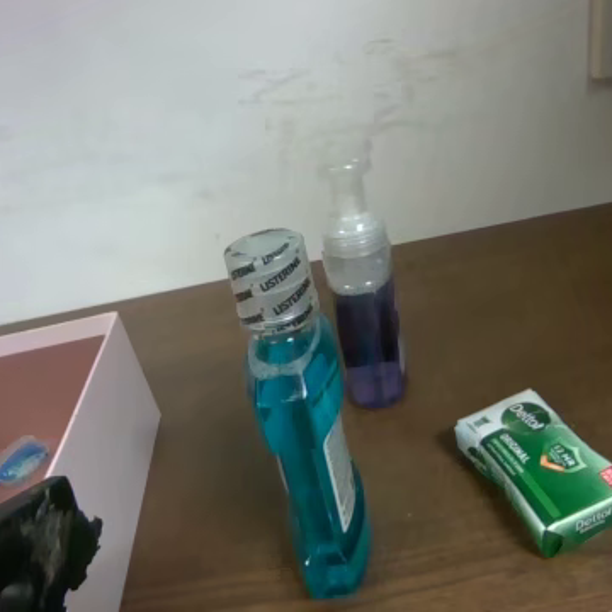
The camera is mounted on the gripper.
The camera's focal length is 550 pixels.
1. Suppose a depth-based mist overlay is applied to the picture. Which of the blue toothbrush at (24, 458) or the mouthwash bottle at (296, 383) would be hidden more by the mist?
the blue toothbrush
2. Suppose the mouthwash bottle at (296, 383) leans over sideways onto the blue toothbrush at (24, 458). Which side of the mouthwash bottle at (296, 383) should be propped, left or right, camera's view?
left
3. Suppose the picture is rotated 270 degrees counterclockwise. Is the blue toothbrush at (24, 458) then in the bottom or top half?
top
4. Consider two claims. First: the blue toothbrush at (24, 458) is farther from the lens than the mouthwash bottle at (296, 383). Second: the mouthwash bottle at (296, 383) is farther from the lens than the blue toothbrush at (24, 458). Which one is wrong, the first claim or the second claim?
the second claim
